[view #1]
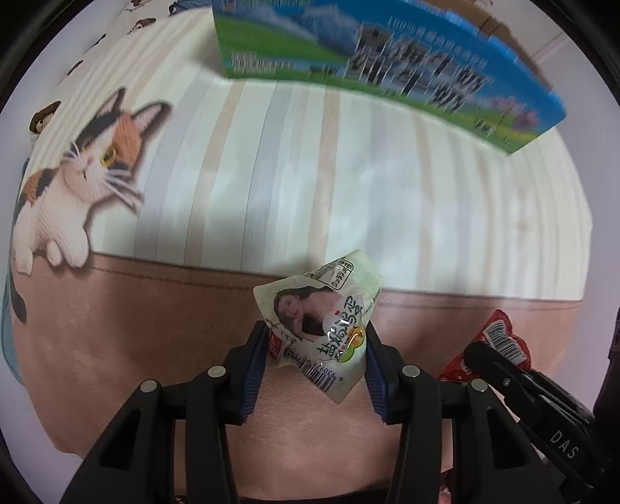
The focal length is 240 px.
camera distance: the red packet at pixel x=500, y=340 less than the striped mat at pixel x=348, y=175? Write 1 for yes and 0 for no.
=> 1
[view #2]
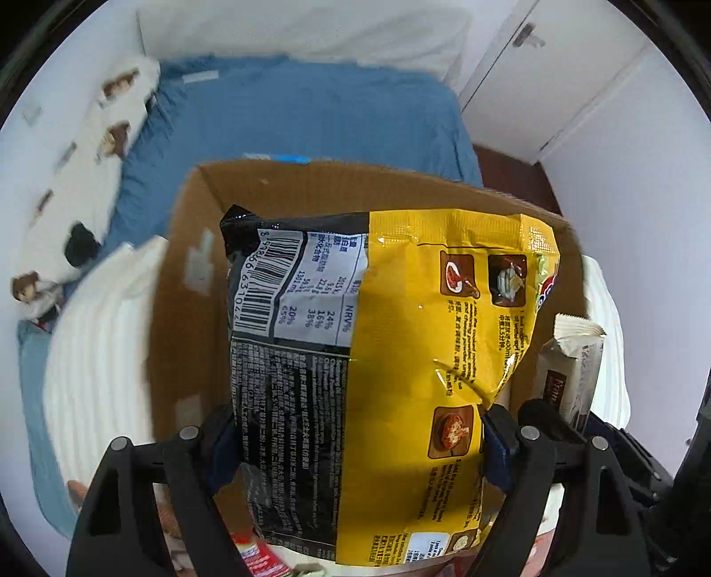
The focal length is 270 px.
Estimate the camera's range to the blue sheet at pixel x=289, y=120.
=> 739 millimetres
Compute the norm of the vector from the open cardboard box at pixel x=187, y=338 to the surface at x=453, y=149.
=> 971 millimetres
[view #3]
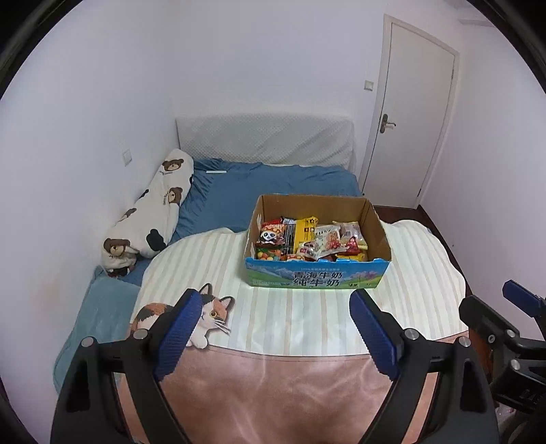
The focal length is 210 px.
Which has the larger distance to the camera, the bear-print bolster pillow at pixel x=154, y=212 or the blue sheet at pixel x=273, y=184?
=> The blue sheet
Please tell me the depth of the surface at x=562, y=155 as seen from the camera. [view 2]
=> 1395 millimetres
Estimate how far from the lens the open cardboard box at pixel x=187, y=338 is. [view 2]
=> 164 millimetres
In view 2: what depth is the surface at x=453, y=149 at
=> 806 millimetres
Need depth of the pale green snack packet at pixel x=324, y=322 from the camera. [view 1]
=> 98 millimetres
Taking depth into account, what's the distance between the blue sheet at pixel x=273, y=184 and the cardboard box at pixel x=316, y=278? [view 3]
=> 1164 millimetres
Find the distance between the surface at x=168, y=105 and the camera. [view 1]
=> 140 millimetres
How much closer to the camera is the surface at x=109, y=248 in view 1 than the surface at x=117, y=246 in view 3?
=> 676 millimetres
